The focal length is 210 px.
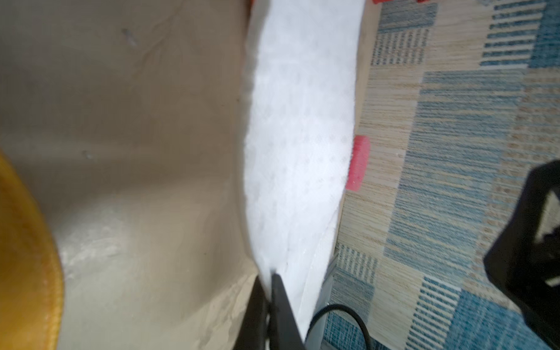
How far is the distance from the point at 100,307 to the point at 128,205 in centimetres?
5.3

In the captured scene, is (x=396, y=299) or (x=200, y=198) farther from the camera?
(x=396, y=299)

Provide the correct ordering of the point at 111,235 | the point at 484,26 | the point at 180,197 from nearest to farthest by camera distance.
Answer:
1. the point at 111,235
2. the point at 180,197
3. the point at 484,26

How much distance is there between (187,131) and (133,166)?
36 millimetres

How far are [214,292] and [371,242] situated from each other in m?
0.452

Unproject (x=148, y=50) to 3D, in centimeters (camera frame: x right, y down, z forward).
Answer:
(-6.6, -5.9, 9.8)

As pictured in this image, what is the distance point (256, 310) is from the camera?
72 mm

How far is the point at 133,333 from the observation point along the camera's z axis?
0.128 m

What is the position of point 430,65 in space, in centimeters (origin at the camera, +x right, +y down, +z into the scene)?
(31.3, -21.6, 44.0)

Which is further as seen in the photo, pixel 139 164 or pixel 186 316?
pixel 186 316

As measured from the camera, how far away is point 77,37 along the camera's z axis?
7.7cm

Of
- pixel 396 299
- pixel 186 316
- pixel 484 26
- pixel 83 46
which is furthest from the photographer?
pixel 396 299

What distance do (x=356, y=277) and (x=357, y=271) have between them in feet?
0.054

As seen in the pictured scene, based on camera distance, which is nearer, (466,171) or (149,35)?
(149,35)

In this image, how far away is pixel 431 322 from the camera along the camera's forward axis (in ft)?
1.591

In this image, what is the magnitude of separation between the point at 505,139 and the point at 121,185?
57.7 centimetres

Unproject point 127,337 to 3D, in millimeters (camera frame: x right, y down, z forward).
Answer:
(-92, 92, 125)

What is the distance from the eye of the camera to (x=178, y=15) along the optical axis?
106mm

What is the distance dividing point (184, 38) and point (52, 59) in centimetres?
6.0

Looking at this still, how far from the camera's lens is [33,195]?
0.078m

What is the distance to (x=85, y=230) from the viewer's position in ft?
0.311

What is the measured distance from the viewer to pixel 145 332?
13.4cm

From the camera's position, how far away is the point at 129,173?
10.5cm
